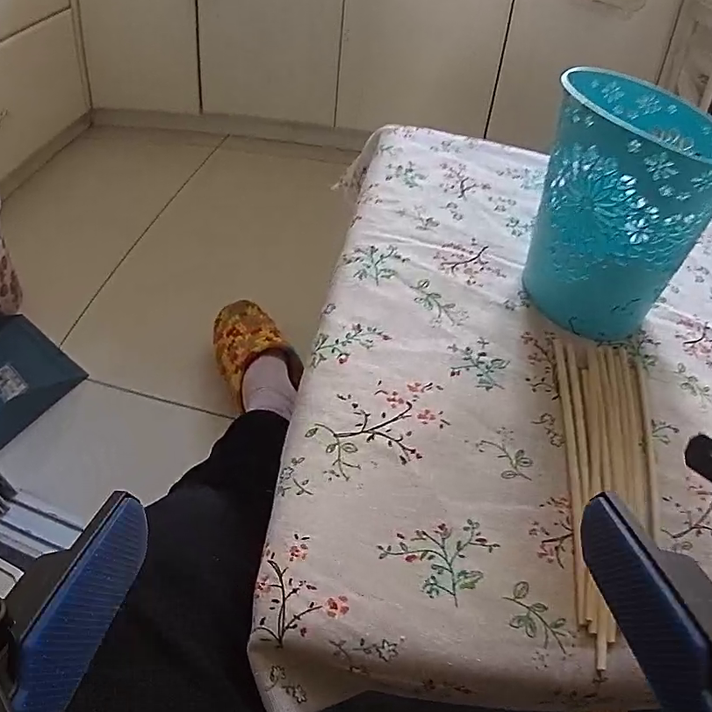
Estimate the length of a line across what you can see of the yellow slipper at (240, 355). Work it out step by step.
Actual span ~ 11.6 cm
Endpoints: (217, 367), (283, 336)
Span in the image = sqrt((283 - 217)**2 + (367 - 336)**2) = 73 px
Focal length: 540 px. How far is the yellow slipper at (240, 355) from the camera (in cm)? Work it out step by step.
Depth = focal length * actual span / span in the image = 540 * 11.6 / 73 = 85.8 cm
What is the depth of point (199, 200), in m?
1.162
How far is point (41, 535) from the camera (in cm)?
62.2
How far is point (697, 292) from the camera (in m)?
0.413
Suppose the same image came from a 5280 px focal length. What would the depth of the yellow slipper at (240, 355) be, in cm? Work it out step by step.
Depth = focal length * actual span / span in the image = 5280 * 11.6 / 73 = 839.0 cm
